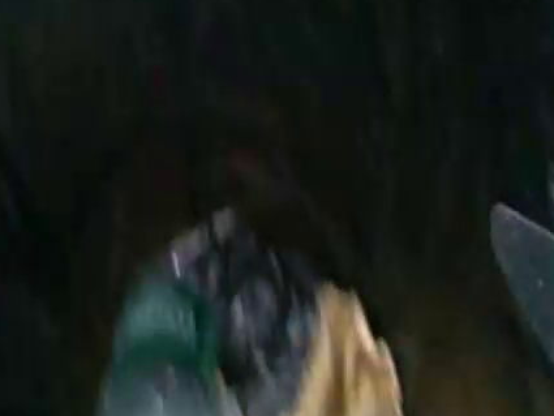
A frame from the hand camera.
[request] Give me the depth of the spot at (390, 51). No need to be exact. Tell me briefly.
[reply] The camera is separated from the spot at (390, 51) by 233 mm.
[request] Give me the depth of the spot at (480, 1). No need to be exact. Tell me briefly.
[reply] The camera is separated from the spot at (480, 1) by 189 mm.
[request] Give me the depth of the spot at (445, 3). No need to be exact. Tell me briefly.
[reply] The camera is separated from the spot at (445, 3) by 202 mm.
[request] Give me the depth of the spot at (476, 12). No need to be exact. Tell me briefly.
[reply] The camera is separated from the spot at (476, 12) by 192 mm.
